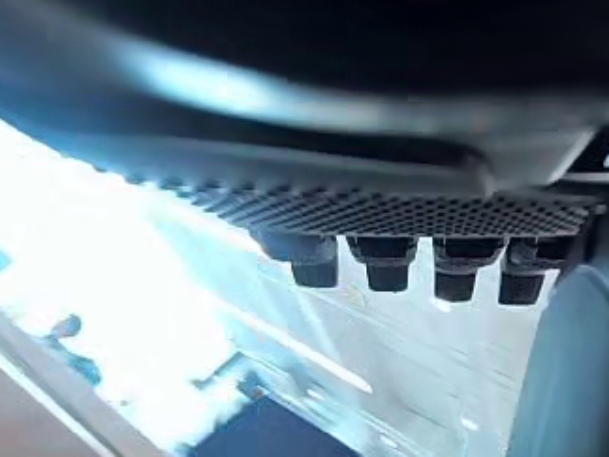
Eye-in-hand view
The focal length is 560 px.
The z-distance from the camera to the spot at (158, 121) is 5.3 centimeters.
The depth at the spot at (281, 168) is 5.9 centimeters.
The distance from the camera to the spot at (448, 72) comes out to 4.5 centimeters.
The camera sees the spot at (367, 173) at a depth of 5.7 centimeters.
The depth at the spot at (450, 126) is 4.9 centimeters.
Seen from the camera, the spot at (561, 307) lies at a depth of 5.8 centimeters.
